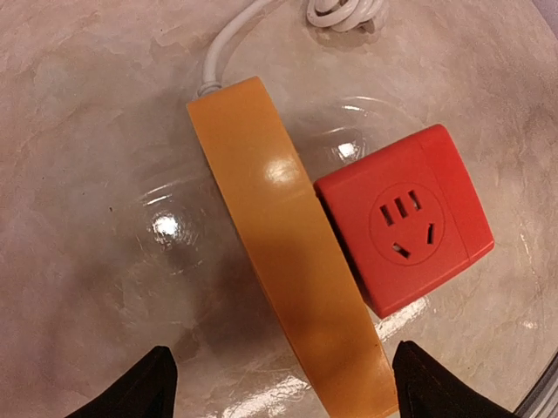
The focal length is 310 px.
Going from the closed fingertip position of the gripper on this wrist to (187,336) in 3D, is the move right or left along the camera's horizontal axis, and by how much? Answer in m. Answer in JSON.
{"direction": "left", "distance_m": 0.048}

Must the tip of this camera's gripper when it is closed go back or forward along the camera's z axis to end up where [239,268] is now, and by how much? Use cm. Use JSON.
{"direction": "forward", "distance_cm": 5.8}

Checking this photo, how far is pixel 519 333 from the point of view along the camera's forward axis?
0.194 m

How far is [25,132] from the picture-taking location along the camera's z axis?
134mm

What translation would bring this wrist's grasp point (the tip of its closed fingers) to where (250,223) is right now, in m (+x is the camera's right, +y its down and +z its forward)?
(-0.011, -0.046, 0.011)

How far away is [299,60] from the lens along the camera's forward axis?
18.1 cm

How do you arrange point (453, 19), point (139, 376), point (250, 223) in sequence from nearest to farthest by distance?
point (139, 376)
point (250, 223)
point (453, 19)

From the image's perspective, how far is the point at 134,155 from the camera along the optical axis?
5.84 inches

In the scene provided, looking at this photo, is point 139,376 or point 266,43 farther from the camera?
point 266,43

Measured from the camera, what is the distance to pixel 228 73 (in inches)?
6.61

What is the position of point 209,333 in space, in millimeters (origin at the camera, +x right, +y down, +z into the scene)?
(-35, 62, 143)

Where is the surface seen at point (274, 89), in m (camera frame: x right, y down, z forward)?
(-0.003, -0.071, 0.173)

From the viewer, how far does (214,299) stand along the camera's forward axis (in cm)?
14.7

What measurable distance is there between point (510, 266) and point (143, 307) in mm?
263

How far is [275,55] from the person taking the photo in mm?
177

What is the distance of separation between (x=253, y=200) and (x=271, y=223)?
0.010 meters

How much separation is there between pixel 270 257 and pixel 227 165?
0.035 meters

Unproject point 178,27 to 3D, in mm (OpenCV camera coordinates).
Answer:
(-65, -116, 165)

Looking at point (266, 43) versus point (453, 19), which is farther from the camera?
point (453, 19)

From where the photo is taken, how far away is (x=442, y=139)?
0.351ft

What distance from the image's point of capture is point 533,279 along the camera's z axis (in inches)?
8.11

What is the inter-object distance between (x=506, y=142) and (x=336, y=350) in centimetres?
24.5

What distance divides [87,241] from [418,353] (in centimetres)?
15.3

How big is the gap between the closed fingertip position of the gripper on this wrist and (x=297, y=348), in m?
0.011

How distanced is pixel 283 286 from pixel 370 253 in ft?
0.107

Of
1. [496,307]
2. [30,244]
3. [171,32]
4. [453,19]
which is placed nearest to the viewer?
[30,244]

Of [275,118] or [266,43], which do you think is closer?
[275,118]
